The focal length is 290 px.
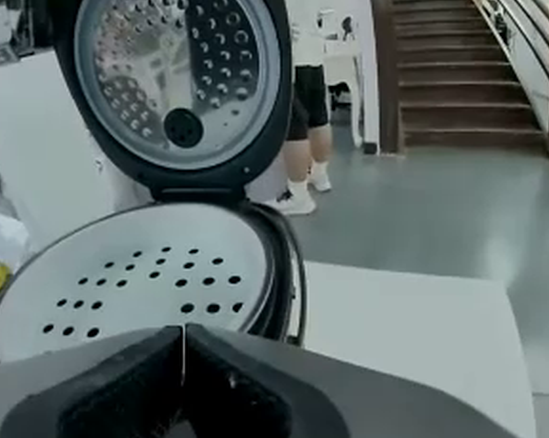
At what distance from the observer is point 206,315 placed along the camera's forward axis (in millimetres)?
223

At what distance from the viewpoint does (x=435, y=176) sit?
187.4cm

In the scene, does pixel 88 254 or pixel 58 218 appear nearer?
pixel 88 254

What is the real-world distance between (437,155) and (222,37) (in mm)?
2330

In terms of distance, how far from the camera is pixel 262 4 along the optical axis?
7.90 inches

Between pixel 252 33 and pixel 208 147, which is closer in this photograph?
pixel 252 33

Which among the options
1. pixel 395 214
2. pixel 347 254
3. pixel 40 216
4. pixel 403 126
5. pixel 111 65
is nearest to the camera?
pixel 111 65

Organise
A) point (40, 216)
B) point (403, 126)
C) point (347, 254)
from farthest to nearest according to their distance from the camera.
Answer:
1. point (403, 126)
2. point (347, 254)
3. point (40, 216)

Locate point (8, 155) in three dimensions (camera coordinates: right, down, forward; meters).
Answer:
(-0.720, -0.167, 0.555)

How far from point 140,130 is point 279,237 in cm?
19.7

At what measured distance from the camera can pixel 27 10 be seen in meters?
0.181

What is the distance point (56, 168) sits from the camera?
2.218 feet

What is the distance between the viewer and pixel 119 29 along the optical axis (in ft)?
0.737

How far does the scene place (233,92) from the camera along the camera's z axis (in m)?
0.255

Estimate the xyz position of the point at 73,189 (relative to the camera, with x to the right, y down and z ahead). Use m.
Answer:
(-0.617, -0.083, 0.741)

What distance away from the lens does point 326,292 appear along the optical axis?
44.6 centimetres

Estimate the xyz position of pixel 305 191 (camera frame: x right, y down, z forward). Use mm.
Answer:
(168, -144, 1560)

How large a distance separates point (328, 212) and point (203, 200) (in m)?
1.396

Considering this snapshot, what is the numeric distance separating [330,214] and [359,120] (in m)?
1.147

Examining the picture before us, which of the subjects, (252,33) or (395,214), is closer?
(252,33)

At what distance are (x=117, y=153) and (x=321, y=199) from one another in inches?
61.34

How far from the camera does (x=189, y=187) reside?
1.031 ft

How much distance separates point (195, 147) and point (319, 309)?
0.283 meters
